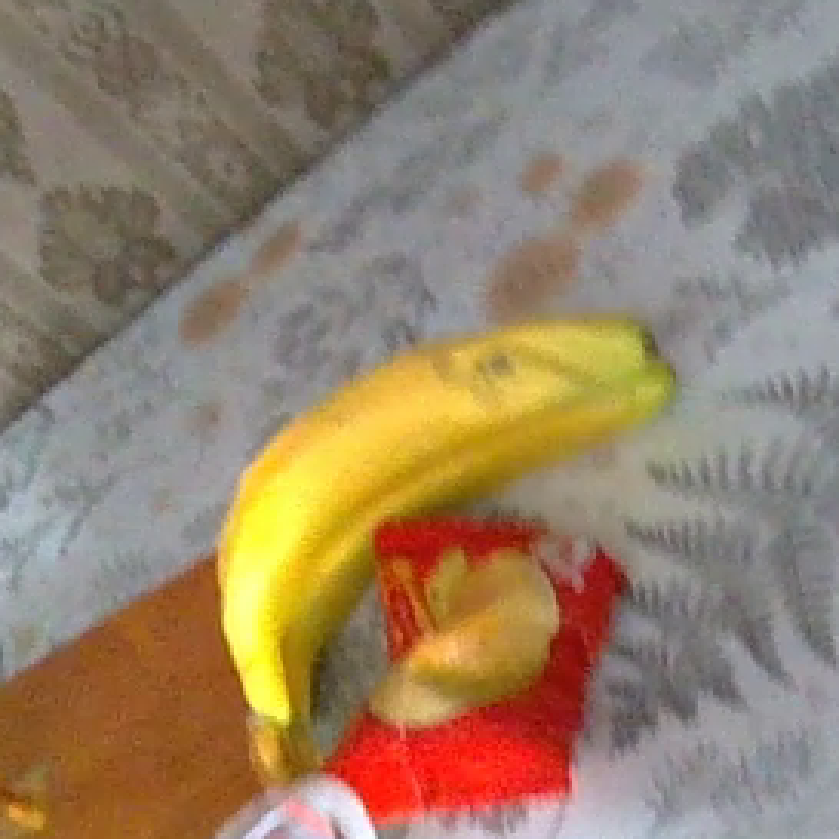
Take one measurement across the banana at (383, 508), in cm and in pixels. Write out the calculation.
True span ≈ 13.9 cm
Endpoints: (234, 659), (570, 321)
Span in the image = √((570 − 234)² + (659 − 321)²) = 477 px
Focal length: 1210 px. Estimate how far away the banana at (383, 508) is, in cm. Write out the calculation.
Distance from the camera = focal length × true span / span in the image = 1210 × 13.9 / 477 = 35.3 cm
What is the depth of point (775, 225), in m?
0.388
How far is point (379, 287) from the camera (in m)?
0.485
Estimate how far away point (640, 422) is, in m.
0.373
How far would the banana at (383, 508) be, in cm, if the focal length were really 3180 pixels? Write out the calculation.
Distance from the camera = focal length × true span / span in the image = 3180 × 13.9 / 477 = 92.7 cm
